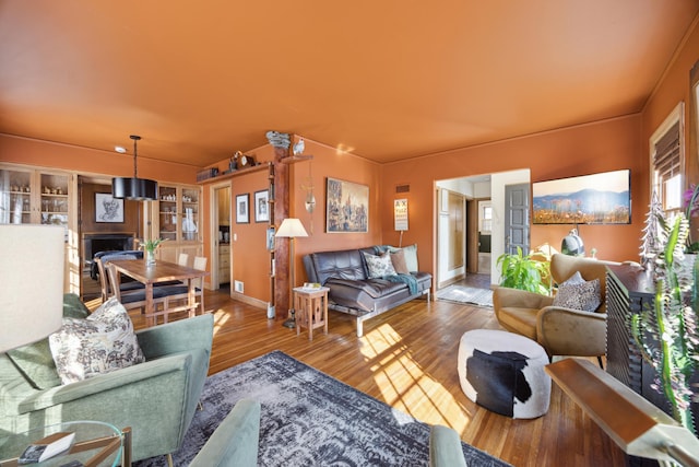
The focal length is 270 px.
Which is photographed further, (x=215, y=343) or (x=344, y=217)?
(x=344, y=217)

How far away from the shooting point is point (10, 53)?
210cm

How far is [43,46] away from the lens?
2021 mm

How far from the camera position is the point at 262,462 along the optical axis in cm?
147

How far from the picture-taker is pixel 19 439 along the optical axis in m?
1.07

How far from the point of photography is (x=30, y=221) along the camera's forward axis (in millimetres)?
4367

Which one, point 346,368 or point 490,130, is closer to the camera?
point 346,368

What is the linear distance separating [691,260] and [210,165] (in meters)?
6.58

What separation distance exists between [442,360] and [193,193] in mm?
5776

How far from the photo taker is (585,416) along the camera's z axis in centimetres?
187

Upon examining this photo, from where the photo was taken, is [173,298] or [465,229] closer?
[173,298]

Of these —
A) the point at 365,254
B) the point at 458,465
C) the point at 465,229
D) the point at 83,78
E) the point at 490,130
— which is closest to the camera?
the point at 458,465

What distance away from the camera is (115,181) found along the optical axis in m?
3.30

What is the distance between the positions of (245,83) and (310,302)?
2.32 m

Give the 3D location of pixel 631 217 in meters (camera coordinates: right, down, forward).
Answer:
(3.34, -0.19, 3.22)

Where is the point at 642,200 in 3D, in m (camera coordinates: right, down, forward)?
(3.38, -0.38, 3.14)

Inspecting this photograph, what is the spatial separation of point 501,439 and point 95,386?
215 centimetres

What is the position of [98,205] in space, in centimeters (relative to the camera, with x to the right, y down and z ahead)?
(-525, -59, 571)

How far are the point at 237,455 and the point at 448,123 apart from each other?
3.78 metres

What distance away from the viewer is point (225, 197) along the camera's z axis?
6.54 m

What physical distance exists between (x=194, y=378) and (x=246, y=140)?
354cm

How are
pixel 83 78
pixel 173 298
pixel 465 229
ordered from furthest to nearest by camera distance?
1. pixel 465 229
2. pixel 173 298
3. pixel 83 78

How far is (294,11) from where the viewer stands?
1714mm
